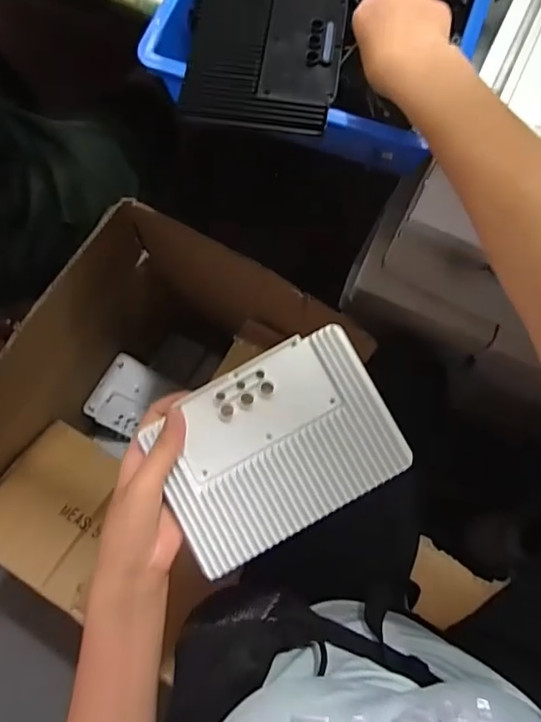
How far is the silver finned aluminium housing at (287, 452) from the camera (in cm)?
41.3
